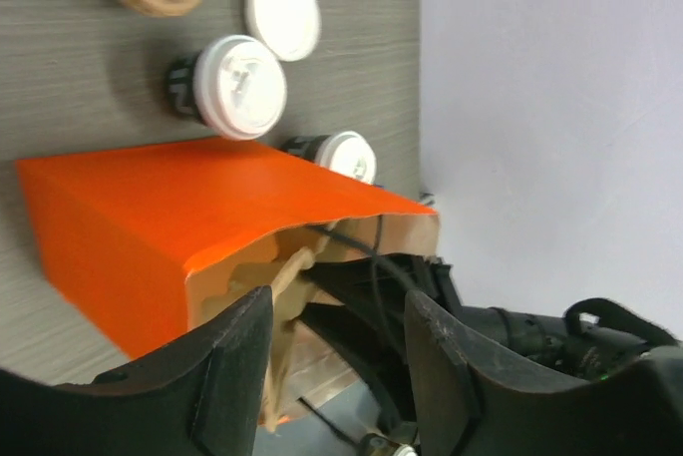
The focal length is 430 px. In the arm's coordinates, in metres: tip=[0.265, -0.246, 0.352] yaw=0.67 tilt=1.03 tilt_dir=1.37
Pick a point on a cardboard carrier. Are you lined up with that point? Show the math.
Cardboard carrier: pixel (169, 222)
Going straight down, the gripper lands at: (23, 194)
Error right in the picture: about 0.028 m
Error up in the picture: about -0.003 m
Picture right, in the arm's axes = (cos(yaw), sin(yaw)) = (cos(0.67), sin(0.67)) = (0.784, 0.621)
Picture up, in the arm's axes = (-sin(yaw), cos(yaw)) = (-0.621, 0.784)
Move = error right * picture right + error up * picture up = 0.028 * (0.784, 0.621) + (-0.003) * (-0.621, 0.784) = (0.024, 0.015) m
New position = tip + move = (0.265, -0.246) + (0.024, 0.015) = (0.289, -0.231) m
Length of the move = sqrt(0.024^2 + 0.015^2) = 0.028 m
Lined up (within 0.02 m)? 0.028 >= 0.02, so no
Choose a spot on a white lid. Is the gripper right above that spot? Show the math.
White lid: pixel (283, 20)
Going straight down, the gripper lands at: (23, 194)
Error right in the picture: about 0.281 m
Error up in the picture: about 0.165 m
Picture right, in the arm's axes = (cos(yaw), sin(yaw)) = (cos(0.67), sin(0.67)) = (0.784, 0.621)
Picture up, in the arm's axes = (-sin(yaw), cos(yaw)) = (-0.621, 0.784)
Move = error right * picture right + error up * picture up = 0.281 * (0.784, 0.621) + 0.165 * (-0.621, 0.784) = (0.118, 0.304) m
New position = tip + move = (0.265, -0.246) + (0.118, 0.304) = (0.383, 0.058) m
Length of the move = sqrt(0.118^2 + 0.304^2) = 0.326 m
Lined up (within 0.02 m)? 0.326 >= 0.02, so no
